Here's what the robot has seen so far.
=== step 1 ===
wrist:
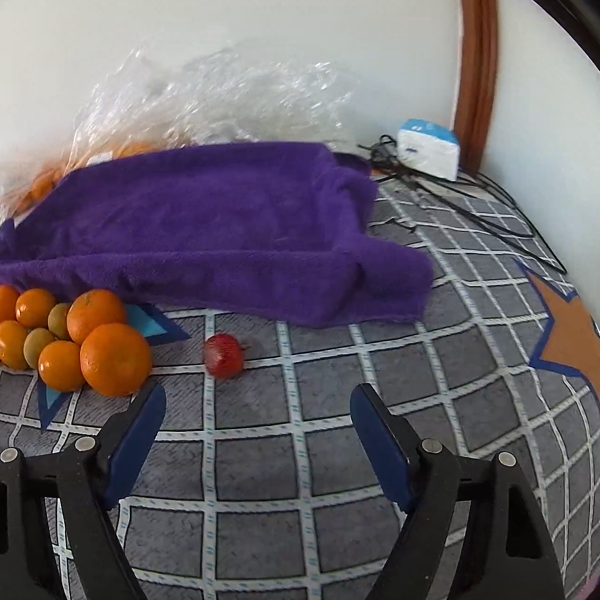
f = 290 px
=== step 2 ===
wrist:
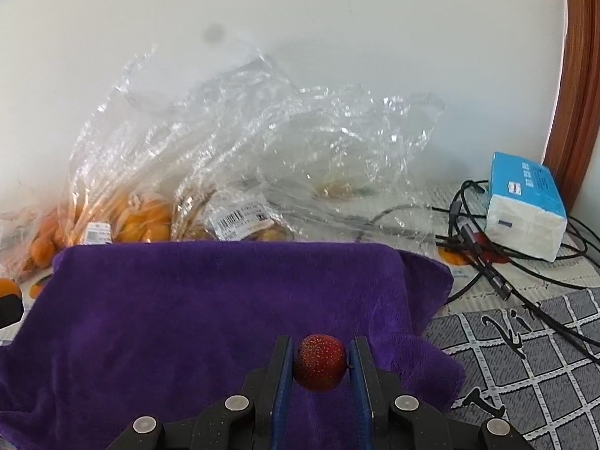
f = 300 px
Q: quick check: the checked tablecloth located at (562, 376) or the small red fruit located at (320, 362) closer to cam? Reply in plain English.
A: When the checked tablecloth located at (562, 376) and the small red fruit located at (320, 362) are compared by distance to the camera, the closer is the small red fruit.
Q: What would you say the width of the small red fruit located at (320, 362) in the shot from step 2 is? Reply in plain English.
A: The true width of the small red fruit located at (320, 362) in the shot from step 2 is 1.9 cm.
